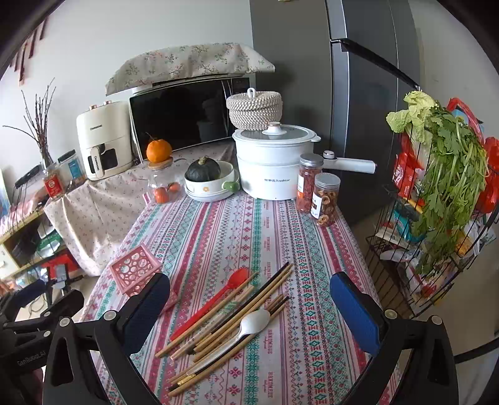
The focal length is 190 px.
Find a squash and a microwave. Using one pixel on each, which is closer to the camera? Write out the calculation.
Squash: at (205, 169), depth ≈ 51.5 cm
Microwave: at (184, 113), depth ≈ 56.8 cm
Depths: 51.5 < 56.8
Answer: squash
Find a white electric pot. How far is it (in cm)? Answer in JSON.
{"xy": [269, 154], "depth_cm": 43.5}
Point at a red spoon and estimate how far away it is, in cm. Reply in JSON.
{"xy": [238, 277], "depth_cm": 33.9}
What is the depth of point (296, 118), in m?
0.707
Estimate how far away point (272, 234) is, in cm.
43.4
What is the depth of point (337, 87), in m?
0.464
